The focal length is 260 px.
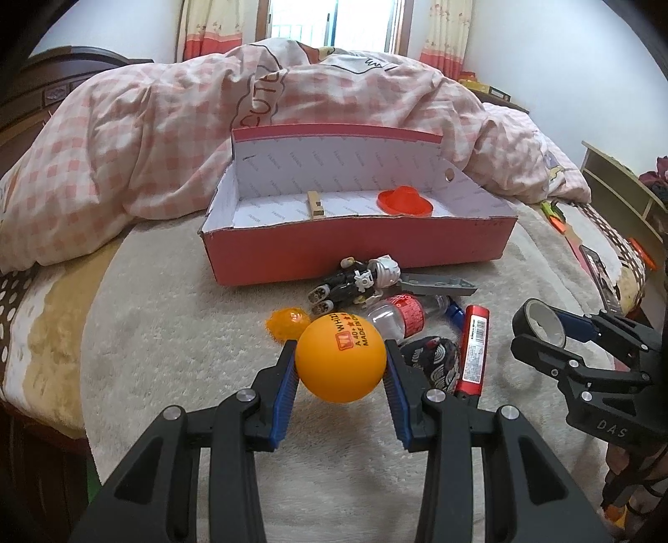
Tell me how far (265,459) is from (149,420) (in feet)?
0.262

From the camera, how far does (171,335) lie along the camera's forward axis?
15.5 centimetres

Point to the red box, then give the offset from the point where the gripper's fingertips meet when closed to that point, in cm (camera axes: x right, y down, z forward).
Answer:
(334, 242), offset (-0.3, -6.1, 4.7)

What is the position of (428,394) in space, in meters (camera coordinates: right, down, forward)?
(0.030, 0.038, 0.076)

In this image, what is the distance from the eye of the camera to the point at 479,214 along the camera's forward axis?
263 mm

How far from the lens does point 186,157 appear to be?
238mm

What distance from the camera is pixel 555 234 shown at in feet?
0.963

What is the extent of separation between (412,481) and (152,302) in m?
0.228

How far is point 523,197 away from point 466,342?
44.4cm

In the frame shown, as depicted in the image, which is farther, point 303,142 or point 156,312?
point 303,142

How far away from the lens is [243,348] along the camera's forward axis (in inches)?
6.25

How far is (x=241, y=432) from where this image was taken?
0.060 metres

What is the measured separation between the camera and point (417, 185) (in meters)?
0.340

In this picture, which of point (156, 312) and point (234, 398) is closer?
point (234, 398)

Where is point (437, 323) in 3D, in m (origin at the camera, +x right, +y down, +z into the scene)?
(0.076, 0.034, 0.186)

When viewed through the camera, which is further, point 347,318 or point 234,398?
point 347,318

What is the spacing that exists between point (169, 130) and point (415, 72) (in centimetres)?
35.5

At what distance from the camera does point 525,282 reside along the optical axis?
227 mm
